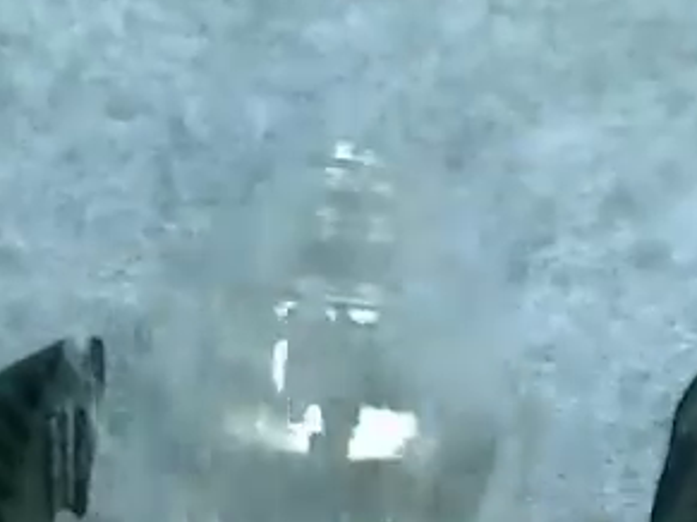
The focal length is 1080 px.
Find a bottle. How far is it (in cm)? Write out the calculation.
Position in the image: (324, 460)
Opposite edges: (131, 437), (523, 459)
Size in pixels = sqrt((523 - 131)^2 + (459 - 437)^2) = 393 px
Physical size ≈ 5.3 cm
Depth = focal length * physical size / size in pixels = 1080 * 5.3 / 393 = 14.6 cm
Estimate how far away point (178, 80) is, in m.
0.129
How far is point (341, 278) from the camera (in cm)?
13.8
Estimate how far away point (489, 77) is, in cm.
12.8
